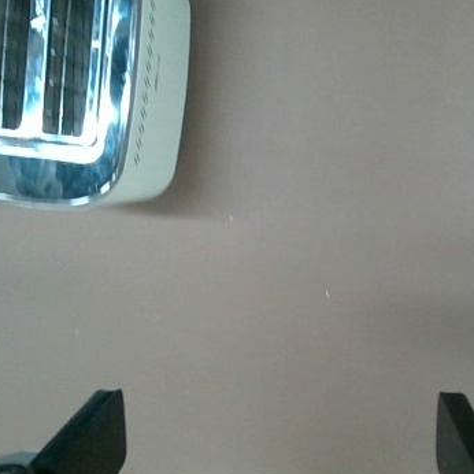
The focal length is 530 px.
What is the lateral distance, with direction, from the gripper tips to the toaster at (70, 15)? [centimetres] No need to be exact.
left 20 cm
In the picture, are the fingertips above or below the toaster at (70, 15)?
below
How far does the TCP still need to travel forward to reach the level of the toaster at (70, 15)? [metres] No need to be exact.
about 0.30 m
